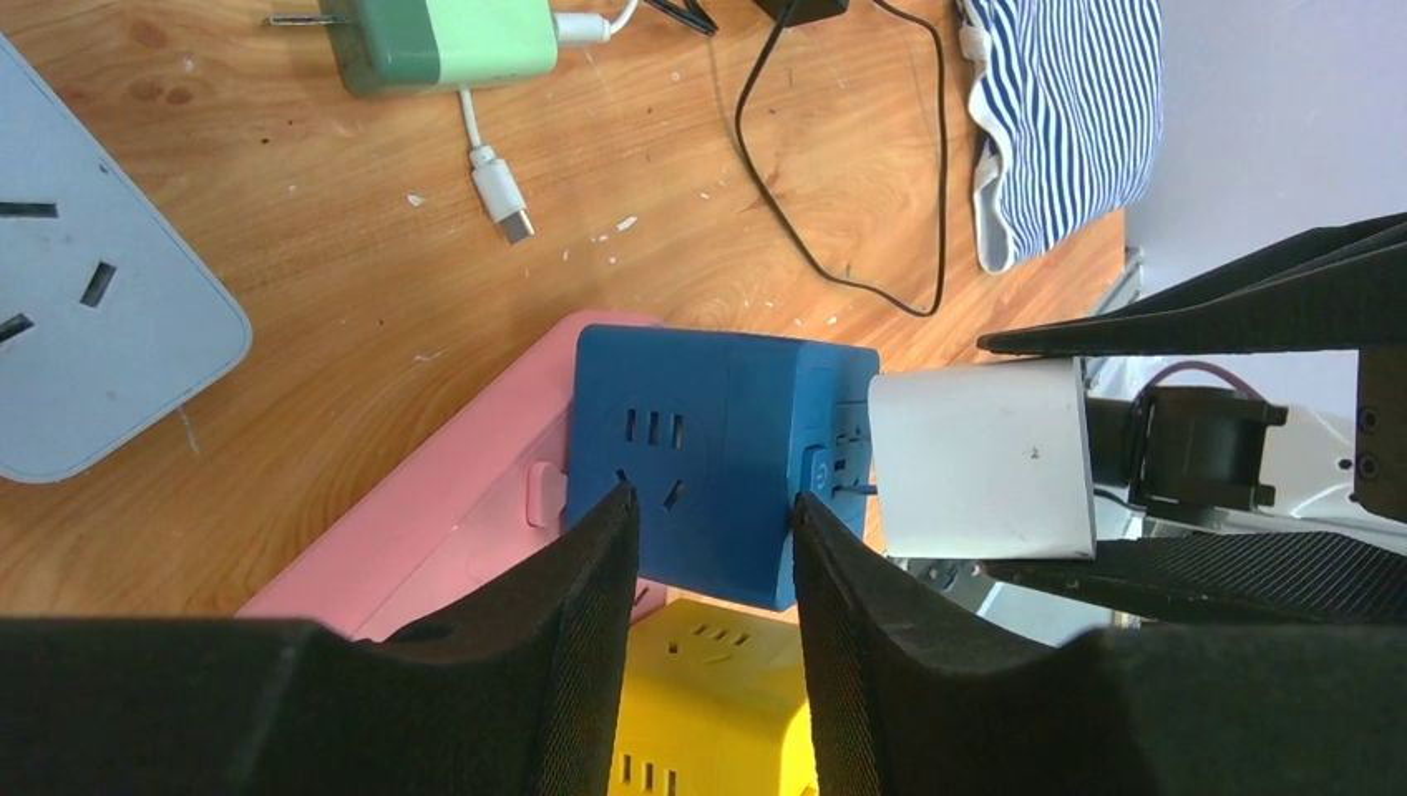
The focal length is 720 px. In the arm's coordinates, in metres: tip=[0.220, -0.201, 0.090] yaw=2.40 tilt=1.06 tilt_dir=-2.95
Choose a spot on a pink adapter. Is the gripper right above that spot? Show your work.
Pink adapter: pixel (457, 518)
Where the gripper would land: (702, 491)
Gap right in the image ≈ -0.036 m
Gap up in the image ≈ -0.007 m
Image right, in the arm's axes = (cos(yaw), sin(yaw)) = (cos(2.40), sin(2.40)) = (-0.737, 0.675)
Image up, in the arm's axes = (-sin(yaw), cos(yaw)) = (-0.675, -0.737)
Move = gap right * image right + gap up * image up = -0.036 * (-0.737, 0.675) + (-0.007) * (-0.675, -0.737) = (0.031, -0.019) m
Goal = tip + move = (0.220, -0.201) + (0.031, -0.019) = (0.251, -0.220) m
Length of the move = sqrt(0.031^2 + (-0.019)^2) = 0.036 m
Lined up (within 0.02 m)? 0.036 >= 0.02, so no
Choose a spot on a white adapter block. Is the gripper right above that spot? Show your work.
White adapter block: pixel (125, 327)
Where the gripper would land: (702, 491)
Gap right in the image ≈ -0.088 m
Gap up in the image ≈ 0.033 m
Image right, in the arm's axes = (cos(yaw), sin(yaw)) = (cos(2.40), sin(2.40)) = (-0.737, 0.675)
Image up, in the arm's axes = (-sin(yaw), cos(yaw)) = (-0.675, -0.737)
Move = gap right * image right + gap up * image up = -0.088 * (-0.737, 0.675) + 0.033 * (-0.675, -0.737) = (0.043, -0.084) m
Goal = tip + move = (0.220, -0.201) + (0.043, -0.084) = (0.263, -0.285) m
Length of the move = sqrt(0.043^2 + (-0.084)^2) = 0.094 m
Lined up (within 0.02 m)? 0.094 >= 0.02, so no
